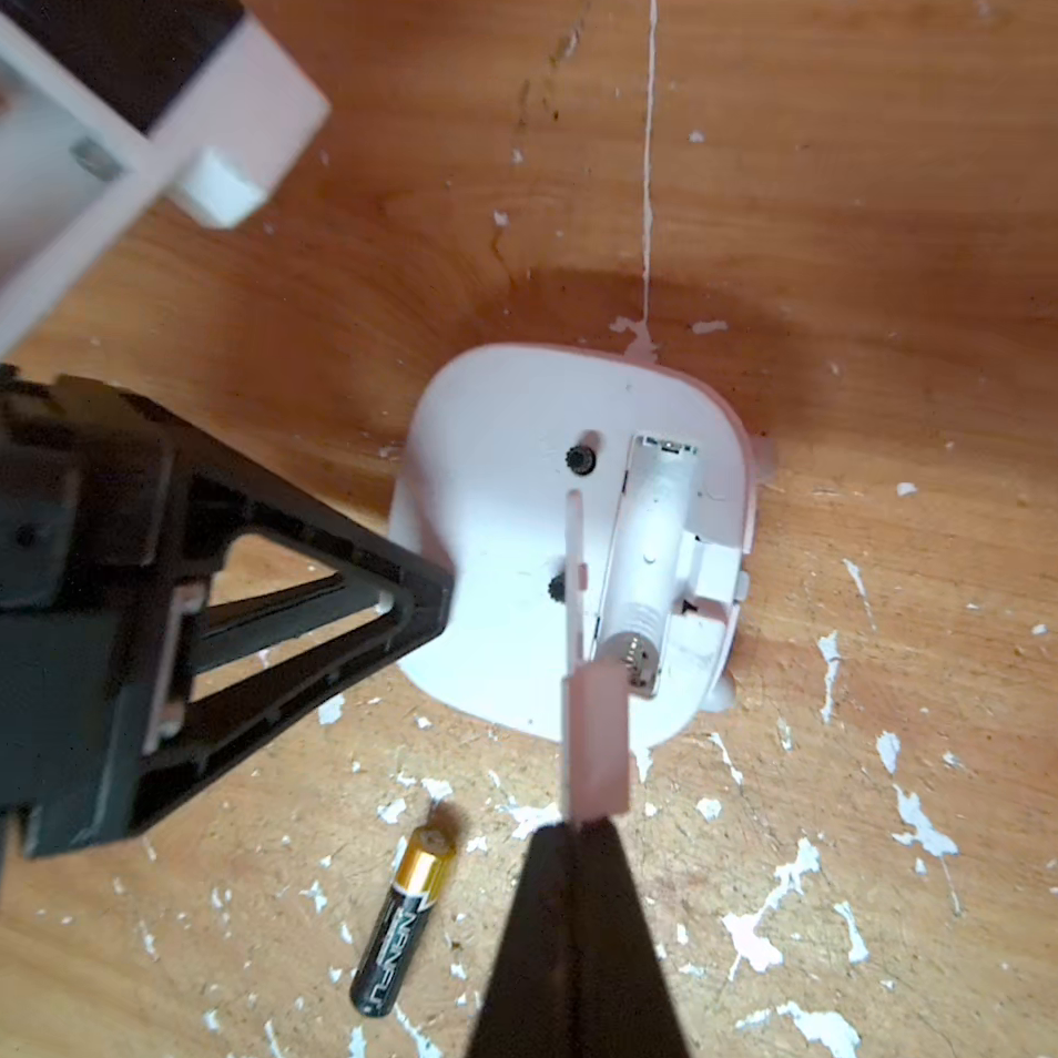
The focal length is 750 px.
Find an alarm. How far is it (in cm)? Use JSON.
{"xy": [516, 529], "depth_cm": 18.8}
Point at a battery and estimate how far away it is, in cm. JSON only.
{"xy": [403, 914], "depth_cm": 21.6}
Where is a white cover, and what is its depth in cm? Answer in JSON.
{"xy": [592, 746], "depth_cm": 9.1}
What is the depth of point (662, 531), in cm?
18.1
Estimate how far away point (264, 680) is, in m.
0.159
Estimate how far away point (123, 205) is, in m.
0.128
